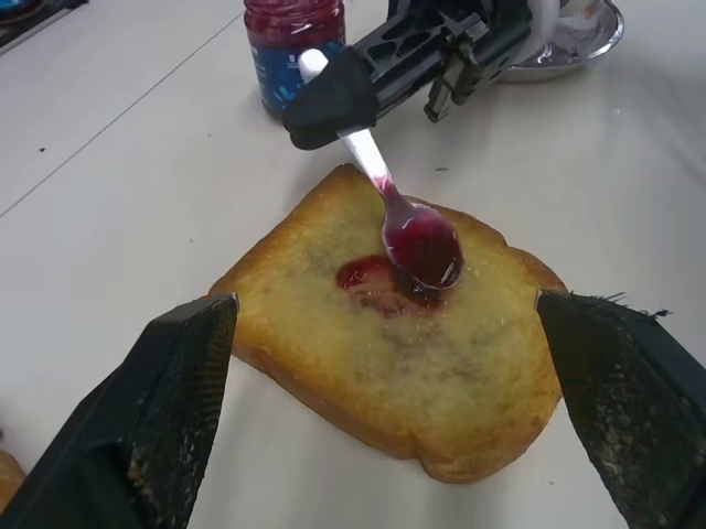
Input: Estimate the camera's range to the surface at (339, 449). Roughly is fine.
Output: 17 cm
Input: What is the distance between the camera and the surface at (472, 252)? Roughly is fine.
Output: 18 cm
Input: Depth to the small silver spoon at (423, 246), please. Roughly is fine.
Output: 17 cm
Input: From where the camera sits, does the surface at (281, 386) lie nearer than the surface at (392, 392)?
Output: no
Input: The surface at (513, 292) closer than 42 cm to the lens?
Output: yes
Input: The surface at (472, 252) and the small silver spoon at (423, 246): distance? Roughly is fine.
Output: 3 cm
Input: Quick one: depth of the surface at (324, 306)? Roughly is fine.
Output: 18 cm
